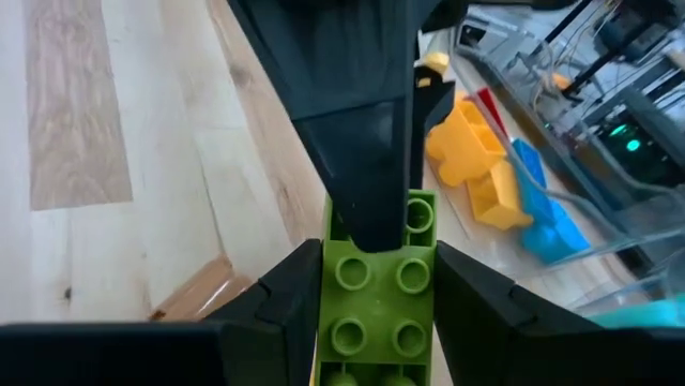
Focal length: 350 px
Query: Which of the spot at x=478, y=97 or the spot at x=644, y=27 is the shorter distance from the camera? Format: JSON
Result: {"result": "spot at x=478, y=97"}
Query: Determine whether the spot at x=133, y=128 or the spot at x=393, y=338 is closer to the camera. Format: JSON
Result: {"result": "spot at x=393, y=338"}
Query: Depth estimate for the spot at x=154, y=310, please. In cm, please. Format: JSON
Result: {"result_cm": 18}
Query: Tell me the distance between the camera and the spot at x=123, y=302. In cm, please. Format: JSON
Result: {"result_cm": 18}
Query: Let me check the distance from the spot at x=439, y=219 to the spot at x=123, y=302. In cm, please. Format: JSON
Result: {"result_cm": 25}
Query: Next, the distance between the spot at x=478, y=97 and the spot at x=393, y=338. In cm, please. Format: JSON
Result: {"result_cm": 30}
